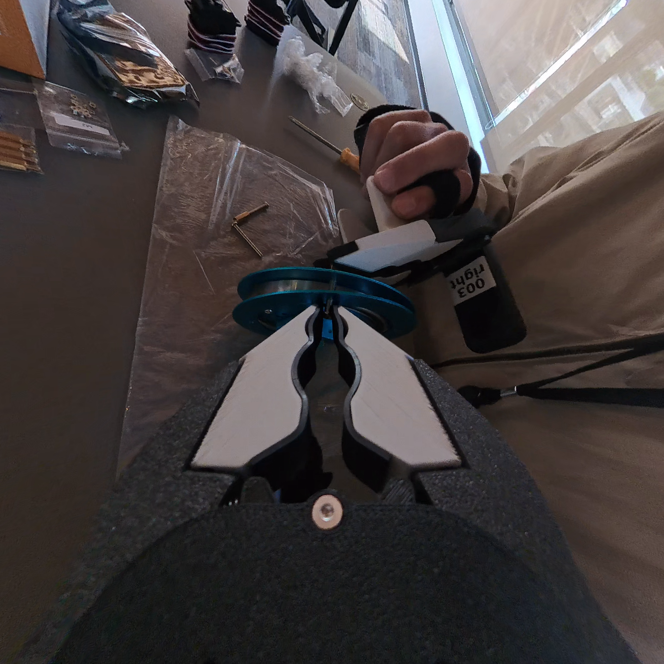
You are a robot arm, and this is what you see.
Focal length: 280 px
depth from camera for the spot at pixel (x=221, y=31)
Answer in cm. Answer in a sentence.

Measured from the camera, the spot at pixel (x=221, y=31) is 29.6cm away.

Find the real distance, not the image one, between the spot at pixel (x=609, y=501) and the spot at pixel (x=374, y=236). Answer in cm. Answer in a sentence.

The actual distance between the spot at pixel (x=609, y=501) and the spot at pixel (x=374, y=236) is close to 25.5cm.

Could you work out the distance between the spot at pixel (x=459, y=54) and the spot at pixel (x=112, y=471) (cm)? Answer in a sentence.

The segment joining the spot at pixel (x=459, y=54) and the spot at pixel (x=112, y=471) has a length of 365.1cm.

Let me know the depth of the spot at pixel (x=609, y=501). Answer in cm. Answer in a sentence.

Relative to the camera, the spot at pixel (x=609, y=501) sits at a depth of 20.2cm.

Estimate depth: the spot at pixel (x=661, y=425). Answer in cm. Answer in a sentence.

Measured from the camera, the spot at pixel (x=661, y=425) is 20.2cm away.

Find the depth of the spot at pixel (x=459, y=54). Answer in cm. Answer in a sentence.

The scene depth at the spot at pixel (x=459, y=54) is 246.4cm.

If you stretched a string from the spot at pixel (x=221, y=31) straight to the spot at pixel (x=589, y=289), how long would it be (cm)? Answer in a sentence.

The spot at pixel (x=221, y=31) and the spot at pixel (x=589, y=289) are 45.2cm apart.

